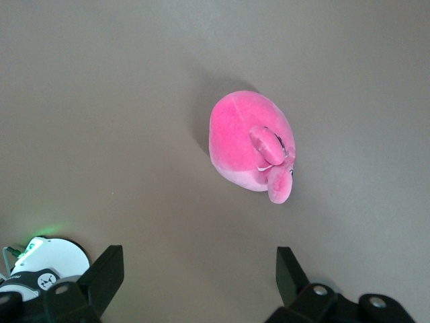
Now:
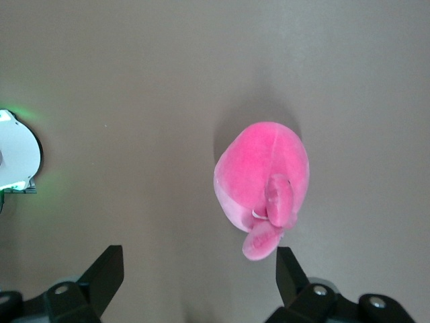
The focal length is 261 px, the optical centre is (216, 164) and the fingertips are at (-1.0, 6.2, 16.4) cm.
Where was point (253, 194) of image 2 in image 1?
[249, 156]
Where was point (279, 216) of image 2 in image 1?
[274, 155]
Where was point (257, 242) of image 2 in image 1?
[276, 186]
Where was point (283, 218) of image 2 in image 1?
[278, 154]
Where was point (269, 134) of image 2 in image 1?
[228, 106]
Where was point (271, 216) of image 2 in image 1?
[270, 159]
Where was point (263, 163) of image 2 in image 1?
[239, 129]
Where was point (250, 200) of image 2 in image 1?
[251, 161]
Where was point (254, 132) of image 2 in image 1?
[217, 112]
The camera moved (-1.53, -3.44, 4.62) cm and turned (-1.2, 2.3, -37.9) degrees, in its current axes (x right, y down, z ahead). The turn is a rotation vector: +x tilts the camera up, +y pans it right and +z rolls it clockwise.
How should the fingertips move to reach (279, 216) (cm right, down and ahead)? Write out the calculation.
Match in image 1: (274, 155)
Lens distortion: small
With the camera's turn undone = (274, 155) rotated by (1.2, -2.3, 37.9) degrees = (259, 184)
Parallax in y = 184 − 216 = -32 px
Pixels from centre = 184 − 164 = 20 px
Depth = (focal length × move down − pixels from centre × move ahead) ÷ parallax = (261 × (-3.44) − 20 × 4.62) ÷ (-32) = (-897.84 − 92.4) ÷ (-32) = -990.24 ÷ (-32) = 30.9 cm
Right of the camera = (x − centre x) × depth ÷ focal length = (279 − 216) × 30.9 ÷ 261 = 7.5 cm
Down from the camera = (y − centre y) × depth ÷ focal length = (216 − 164) × 30.9 ÷ 261 = 6.2 cm
From the fingertips = (right, down, depth) − fingertips = (7.5, 6.2, 30.9) − (-1.0, 6.2, 16.4) = (8.5, 0.0, 14.5) cm
Between the fingers? no
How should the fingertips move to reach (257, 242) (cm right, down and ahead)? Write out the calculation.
Match in image 1: (276, 186)
Lens distortion: small
With the camera's turn undone = (276, 186) rotated by (1.2, -2.3, 37.9) degrees = (242, 209)
Parallax in y = 209 − 242 = -33 px
Pixels from centre = 209 − 164 = 45 px
Depth = (focal length × move down − pixels from centre × move ahead) ÷ parallax = (261 × (-3.44) − 45 × 4.62) ÷ (-33) = (-897.84 − 207.9) ÷ (-33) = -1105.74 ÷ (-33) = 33.5 cm
Right of the camera = (x − centre x) × depth ÷ focal length = (257 − 216) × 33.5 ÷ 261 = 5.3 cm
Down from the camera = (y − centre y) × depth ÷ focal length = (242 − 164) × 33.5 ÷ 261 = 10.0 cm
From the fingertips = (right, down, depth) − fingertips = (5.3, 10.0, 33.5) − (-1.0, 6.2, 16.4) = (6.3, 3.8, 17.1) cm
Between the fingers? no
